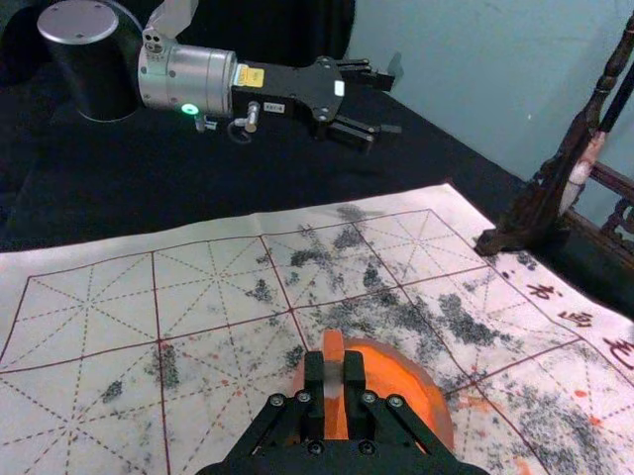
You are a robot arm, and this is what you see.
> What is the distance between the camera and the spot at pixel column 380, row 318 (inches)? No need to be exact. Digits only.
12
> Depth of the spot at pixel column 331, row 238 from the viewer (inches)? No need to be exact. Digits only.
15
> What's the distance to the spot at pixel column 57, row 397 from the camera position (inches)? No need to be exact. Digits only.
9
> Give an estimate of the distance between the spot at pixel column 441, row 359 and the spot at pixel column 37, row 386. [inches] No need to be exact. Digits only.
11
> Is the spot at pixel column 535, row 114 more in the foreground than the spot at pixel column 388, row 362? Reply YES or NO.
NO
> Work out how far the spot at pixel column 441, row 359 is from the camera's viewpoint. [inches] No need to be exact. Digits only.
11
